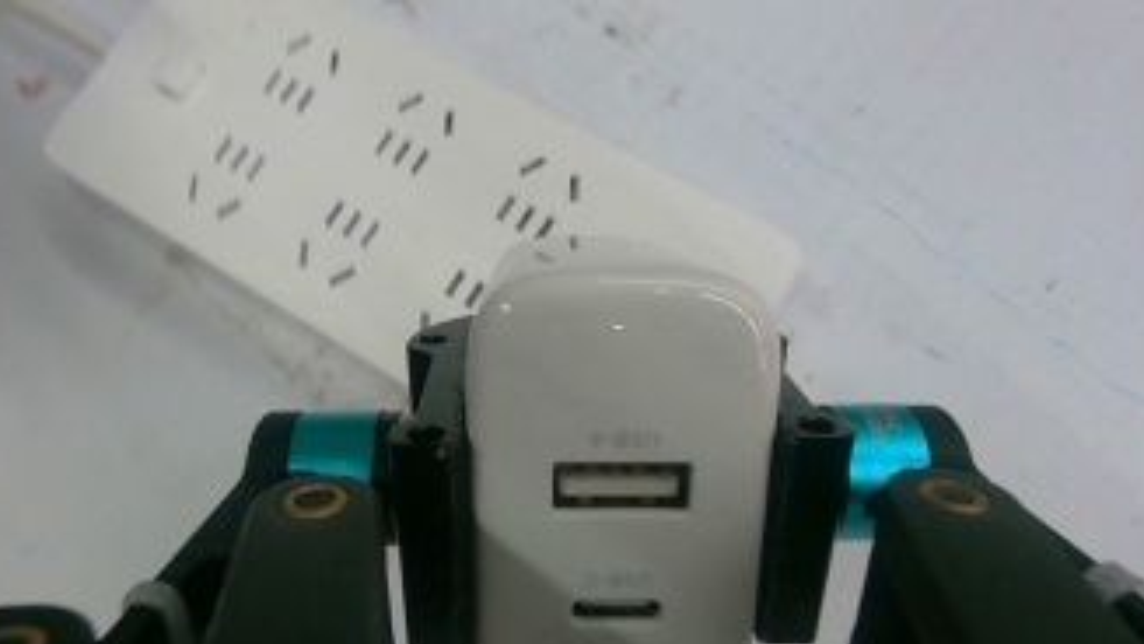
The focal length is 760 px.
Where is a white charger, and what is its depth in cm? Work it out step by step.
Location: (624, 351)
Edge pixels: (474, 490), (764, 490)
Apparent span = 764 − 474 = 290 px
True span ≈ 3.4 cm
Depth = focal length × true span / apparent span = 760 × 3.4 / 290 = 8.9 cm
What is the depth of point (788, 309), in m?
0.224
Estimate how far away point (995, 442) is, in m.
0.210
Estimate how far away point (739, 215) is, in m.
0.200
